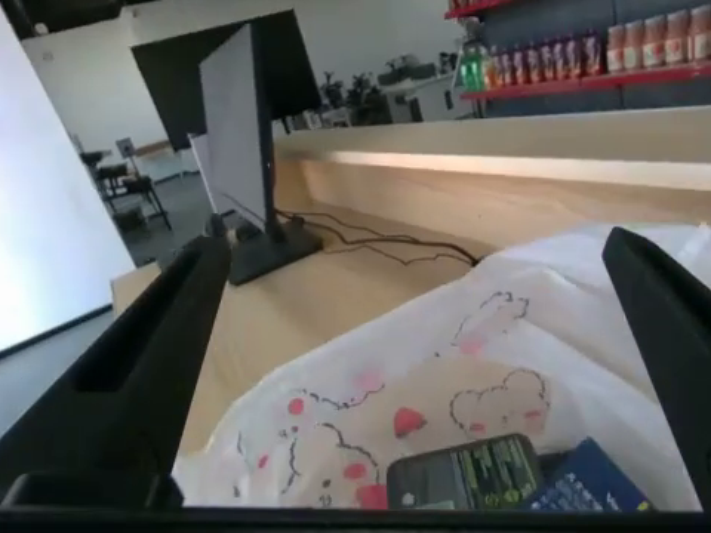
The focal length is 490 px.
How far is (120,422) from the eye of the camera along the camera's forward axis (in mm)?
72

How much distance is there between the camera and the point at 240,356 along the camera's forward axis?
622 millimetres

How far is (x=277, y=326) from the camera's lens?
67.4 centimetres

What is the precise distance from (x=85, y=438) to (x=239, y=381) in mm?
522

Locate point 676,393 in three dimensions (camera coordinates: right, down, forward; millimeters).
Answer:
(62, 24, 89)

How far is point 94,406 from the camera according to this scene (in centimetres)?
7.3

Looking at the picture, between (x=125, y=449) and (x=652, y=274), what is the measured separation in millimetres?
104

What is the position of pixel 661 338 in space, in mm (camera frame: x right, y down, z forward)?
(62, 15, 94)

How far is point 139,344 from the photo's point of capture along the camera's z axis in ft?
0.291

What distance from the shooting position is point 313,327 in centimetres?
64.9

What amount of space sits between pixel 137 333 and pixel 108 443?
2.4cm

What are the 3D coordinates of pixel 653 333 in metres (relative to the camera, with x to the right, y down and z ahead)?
(0.062, 0.014, 0.097)

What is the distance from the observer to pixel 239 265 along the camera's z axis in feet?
2.906

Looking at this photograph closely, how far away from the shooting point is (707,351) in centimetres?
7.8

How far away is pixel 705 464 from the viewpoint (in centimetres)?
8.0
